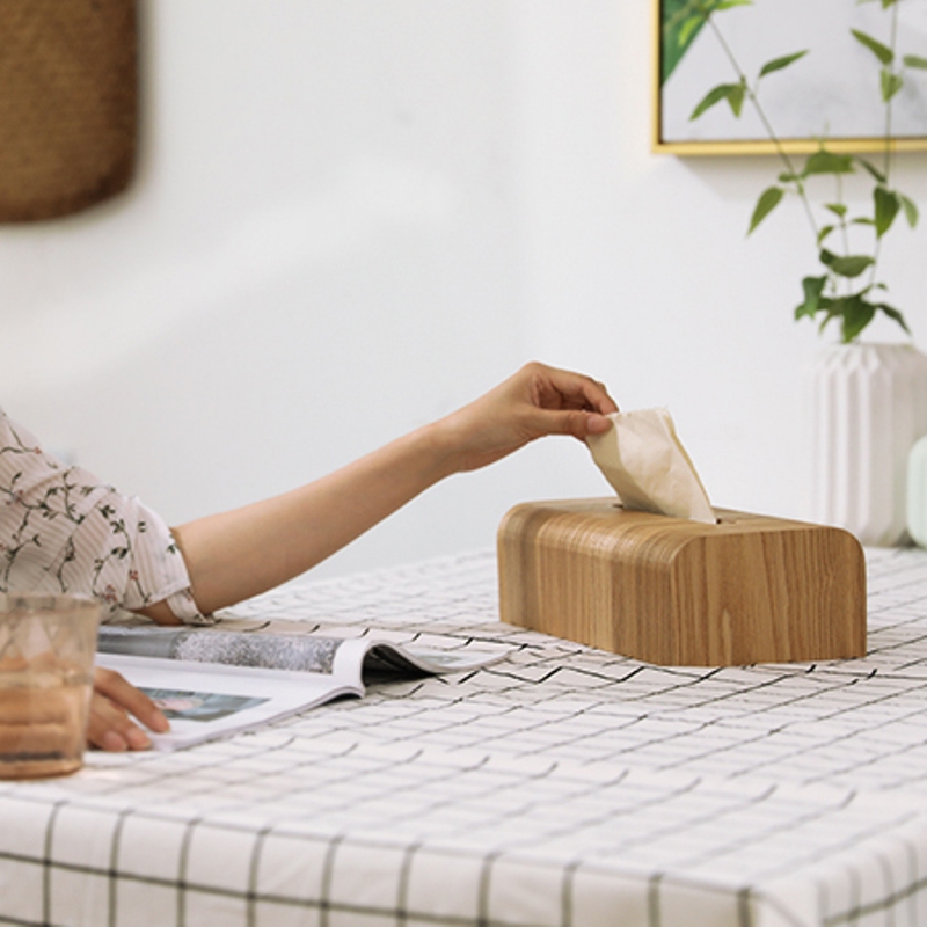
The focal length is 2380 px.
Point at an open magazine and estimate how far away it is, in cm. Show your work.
Pixel: (263, 671)
Opposite edges: (100, 664), (506, 650)
Span in pixels = √((506 - 100)² + (664 - 650)²) = 406 px
True span ≈ 29.0 cm
Distance = focal length × true span / span in pixels = 2380 × 29.0 / 406 = 170.0 cm
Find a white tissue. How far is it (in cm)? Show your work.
Pixel: (650, 466)
Opposite edges: (608, 416), (712, 524)
Span in pixels = √((712 - 608)² + (524 - 416)²) = 150 px
True span ≈ 11.8 cm
Distance = focal length × true span / span in pixels = 2380 × 11.8 / 150 = 187.2 cm
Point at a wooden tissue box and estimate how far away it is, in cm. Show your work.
Pixel: (683, 584)
Opposite edges: (498, 563), (863, 605)
Span in pixels = √((863 - 498)² + (605 - 563)²) = 367 px
True span ≈ 27.6 cm
Distance = focal length × true span / span in pixels = 2380 × 27.6 / 367 = 179.0 cm
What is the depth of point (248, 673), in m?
1.711
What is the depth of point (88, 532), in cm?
197.7
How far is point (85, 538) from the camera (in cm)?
197.5
